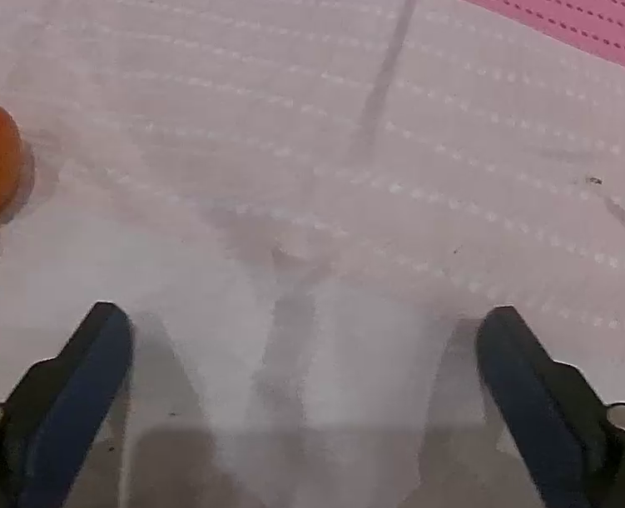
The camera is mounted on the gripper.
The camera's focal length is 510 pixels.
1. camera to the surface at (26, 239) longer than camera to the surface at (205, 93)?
no
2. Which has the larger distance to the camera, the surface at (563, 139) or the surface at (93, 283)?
the surface at (563, 139)
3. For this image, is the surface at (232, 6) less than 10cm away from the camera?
no
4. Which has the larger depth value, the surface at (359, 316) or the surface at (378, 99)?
the surface at (378, 99)
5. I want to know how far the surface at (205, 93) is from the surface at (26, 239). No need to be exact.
7cm
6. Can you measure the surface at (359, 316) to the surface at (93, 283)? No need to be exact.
7cm
